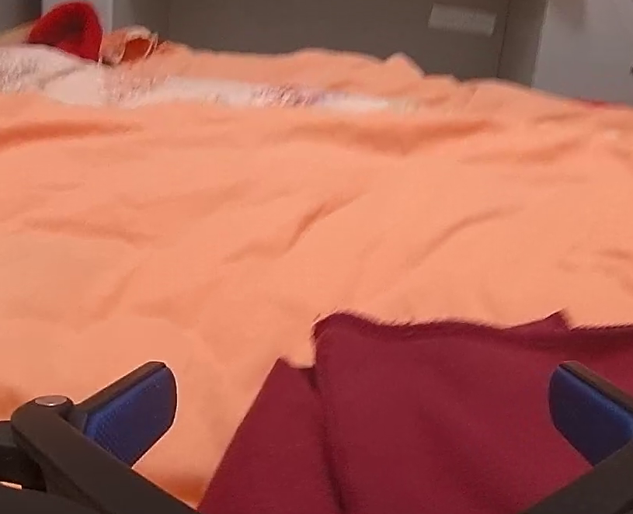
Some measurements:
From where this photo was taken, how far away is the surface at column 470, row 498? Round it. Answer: 20 cm
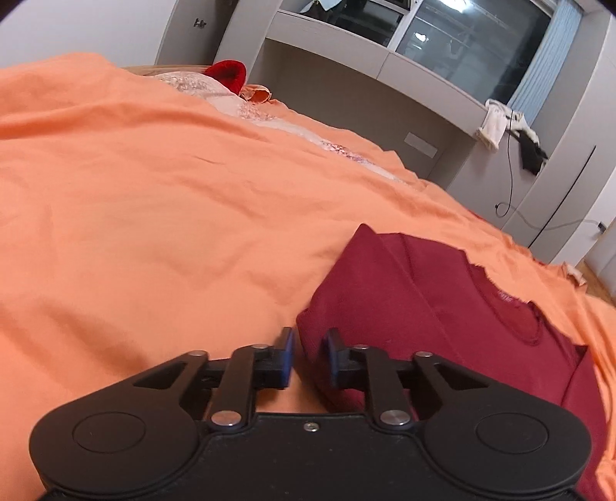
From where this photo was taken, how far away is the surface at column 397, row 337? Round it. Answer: 18 cm
